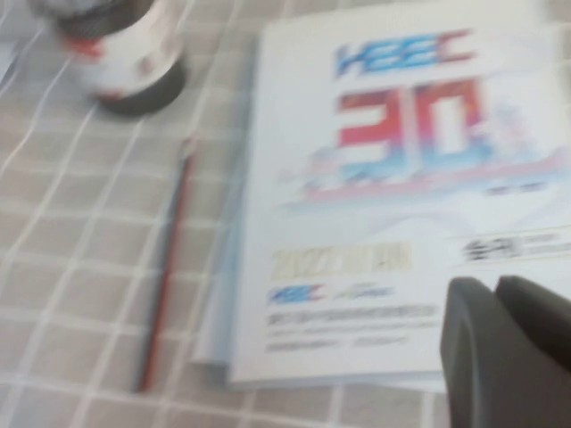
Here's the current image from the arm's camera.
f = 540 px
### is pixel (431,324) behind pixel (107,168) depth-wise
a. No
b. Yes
a

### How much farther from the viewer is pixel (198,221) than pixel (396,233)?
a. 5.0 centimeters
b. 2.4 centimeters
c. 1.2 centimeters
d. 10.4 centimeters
a

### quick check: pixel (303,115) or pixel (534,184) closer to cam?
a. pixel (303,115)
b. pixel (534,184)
b

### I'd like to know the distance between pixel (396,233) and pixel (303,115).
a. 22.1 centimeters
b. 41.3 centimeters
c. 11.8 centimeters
c

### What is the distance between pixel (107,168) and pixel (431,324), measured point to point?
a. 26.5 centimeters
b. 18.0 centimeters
a

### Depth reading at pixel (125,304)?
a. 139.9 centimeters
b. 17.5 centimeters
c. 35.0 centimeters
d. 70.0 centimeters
c

